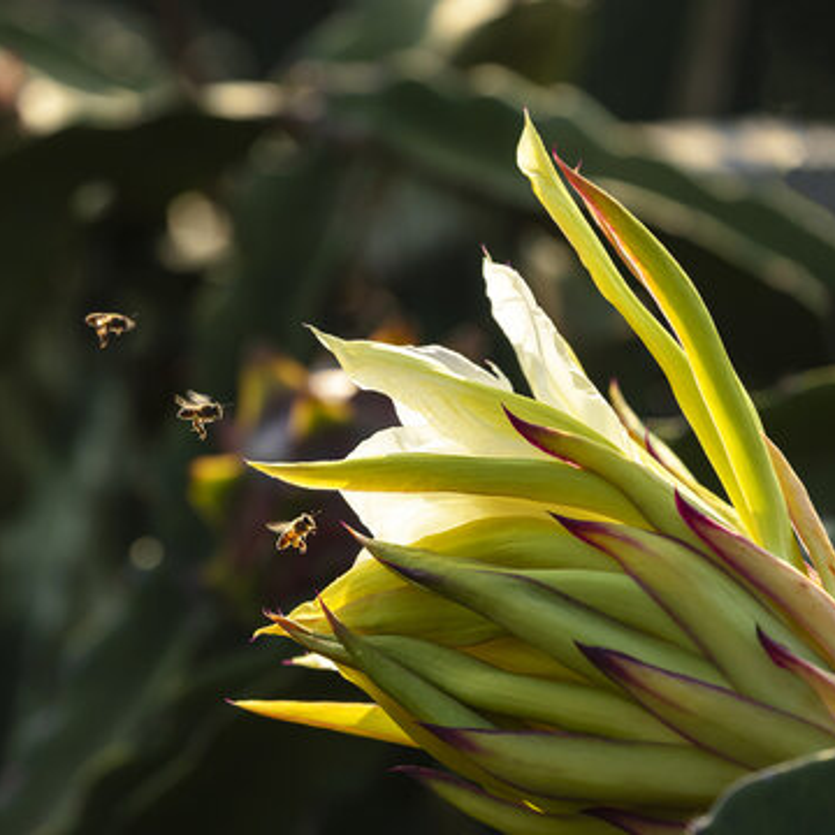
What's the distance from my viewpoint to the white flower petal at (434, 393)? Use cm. 55.5
